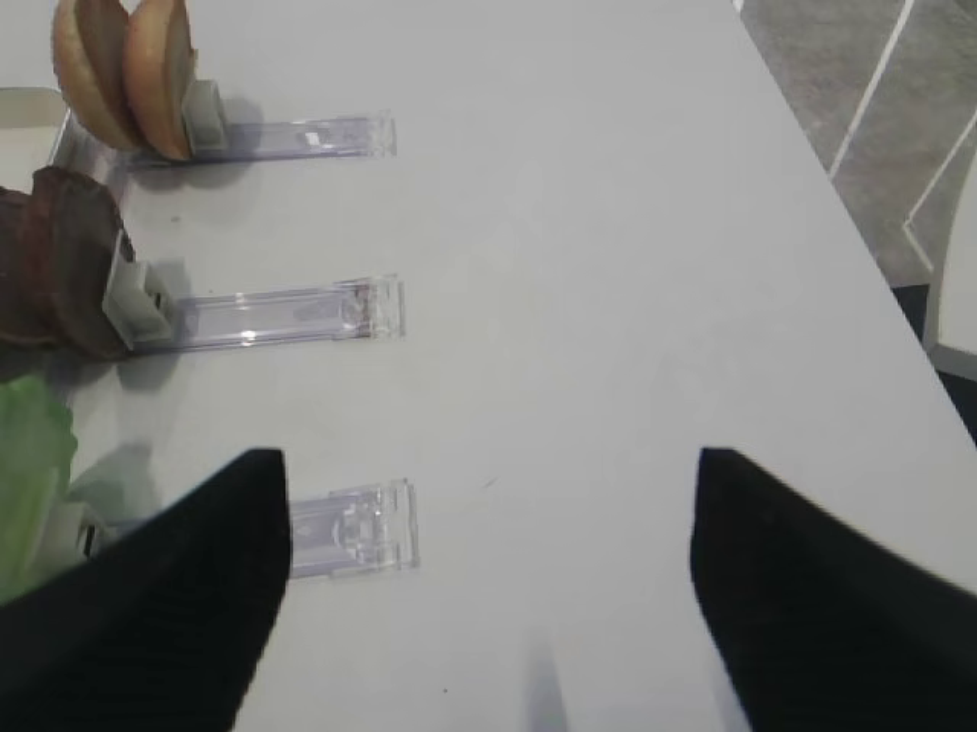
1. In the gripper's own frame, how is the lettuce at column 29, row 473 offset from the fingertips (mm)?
It's 170 mm left, 79 mm down and 136 mm forward in the gripper's frame.
